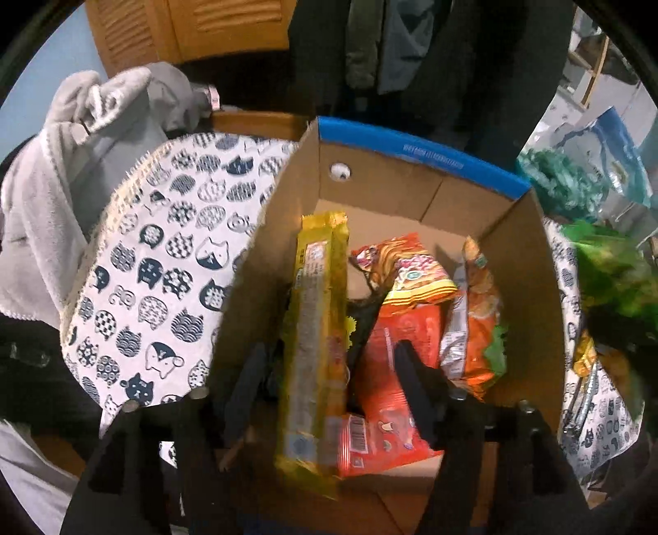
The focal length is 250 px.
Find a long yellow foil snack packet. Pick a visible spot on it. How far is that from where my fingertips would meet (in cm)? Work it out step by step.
Where the fingertips would meet: pixel (326, 343), depth ~ 13.1 cm
Long yellow foil snack packet: pixel (316, 329), depth ~ 15.4 cm
Forward = object depth - fingertip depth = 15.4 - 13.1 = 2.3 cm
Right of the fingertips ~ -0.7 cm
Down from the fingertips ~ -0.3 cm
Total distance = sqrt(forward**2 + right**2 + down**2) = sqrt(2.3**2 + (-0.7)**2 + (-0.3)**2) = 2.4 cm
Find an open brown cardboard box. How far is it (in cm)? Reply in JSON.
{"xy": [411, 193], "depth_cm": 24.7}
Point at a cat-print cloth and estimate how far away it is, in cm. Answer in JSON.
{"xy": [156, 263], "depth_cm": 25.4}
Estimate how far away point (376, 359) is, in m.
0.196
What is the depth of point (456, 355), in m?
0.180
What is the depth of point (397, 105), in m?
0.445
